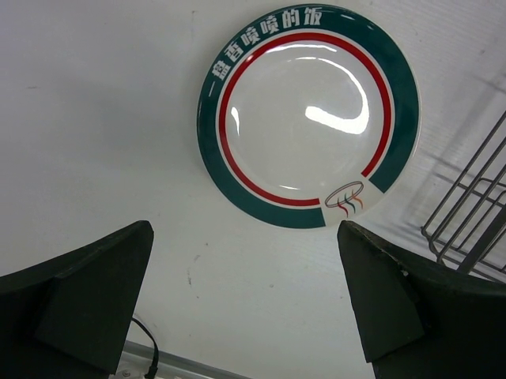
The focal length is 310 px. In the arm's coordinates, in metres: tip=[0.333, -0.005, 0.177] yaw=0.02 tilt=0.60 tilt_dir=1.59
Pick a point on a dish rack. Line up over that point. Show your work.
Dish rack: at (466, 224)
Spot straight below the gripper: (250, 165)
Error right in the picture ~ 0.235 m
Error up in the picture ~ -0.071 m
Picture right, in the arm's axes = (cos(yaw), sin(yaw)) = (cos(0.02), sin(0.02)) = (1.000, 0.020)
Picture up, in the arm's axes = (-sin(yaw), cos(yaw)) = (-0.020, 1.000)
Move = error right * picture right + error up * picture up = 0.235 * (1.000, 0.020) + (-0.071) * (-0.020, 1.000) = (0.236, -0.066) m
Goal = tip + move = (0.333, -0.005) + (0.236, -0.066) = (0.569, -0.071) m
Length of the move = sqrt(0.236**2 + (-0.066)**2) = 0.245 m
Lined up before the move (within 0.02 m)? 0.245 >= 0.02, so no
